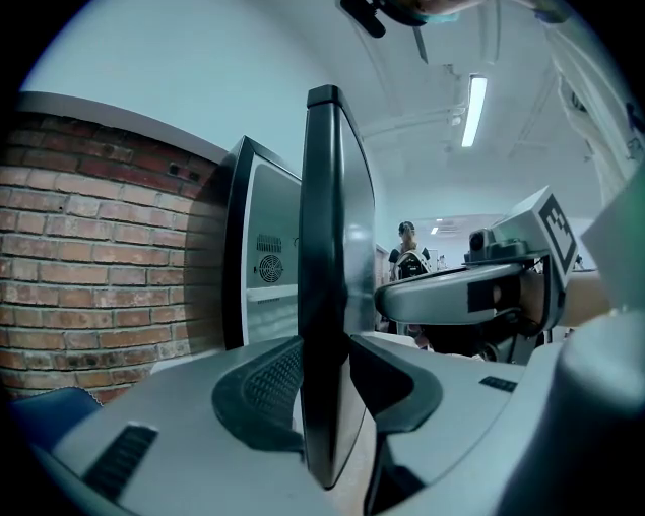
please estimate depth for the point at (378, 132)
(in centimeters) Roughly 162 centimetres from the viewpoint.
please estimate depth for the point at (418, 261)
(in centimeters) Roughly 130 centimetres from the viewpoint.
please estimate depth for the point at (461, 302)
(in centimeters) Roughly 7 centimetres from the viewpoint.
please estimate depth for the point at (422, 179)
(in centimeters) Roughly 267 centimetres from the viewpoint.
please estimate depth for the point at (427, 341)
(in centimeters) Roughly 11 centimetres from the viewpoint.
